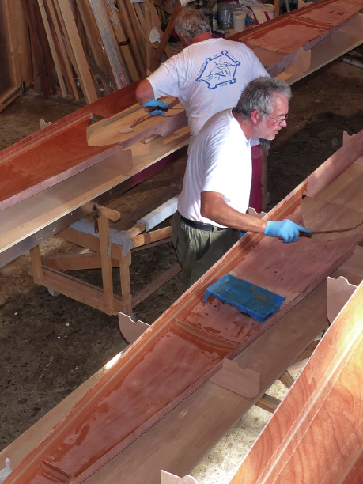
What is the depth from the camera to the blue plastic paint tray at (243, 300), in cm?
387.7
